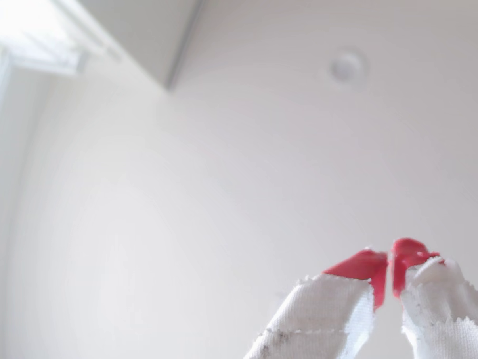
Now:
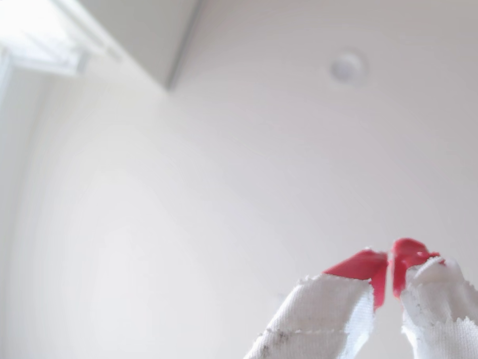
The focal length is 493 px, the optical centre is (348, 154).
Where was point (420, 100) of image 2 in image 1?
[419, 100]
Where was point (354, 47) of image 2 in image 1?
[353, 47]
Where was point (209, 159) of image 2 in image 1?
[208, 158]
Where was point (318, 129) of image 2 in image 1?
[317, 129]
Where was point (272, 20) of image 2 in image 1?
[271, 20]
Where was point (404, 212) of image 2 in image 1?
[403, 212]
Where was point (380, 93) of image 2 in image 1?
[379, 94]
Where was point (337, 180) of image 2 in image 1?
[336, 180]
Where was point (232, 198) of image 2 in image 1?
[231, 198]
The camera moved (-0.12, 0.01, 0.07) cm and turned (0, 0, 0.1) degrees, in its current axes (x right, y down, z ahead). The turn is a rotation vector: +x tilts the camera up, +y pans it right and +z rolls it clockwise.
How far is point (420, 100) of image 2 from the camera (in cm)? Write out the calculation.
Match in image 1: (419, 100)
Lens distortion: small
With the camera's turn undone = (419, 100) rotated by (0, 0, -0.1) degrees = (419, 100)
Disparity in x = 419 − 420 = -1 px, too small to triangulate
Depth ≈ 61.5 cm
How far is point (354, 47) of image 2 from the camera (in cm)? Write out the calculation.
Match in image 1: (353, 47)
Lens distortion: small
With the camera's turn undone = (353, 47) rotated by (0, 0, -0.1) degrees = (353, 47)
Disparity in x = 353 − 354 = -1 px, too small to triangulate
Depth ≈ 63.2 cm
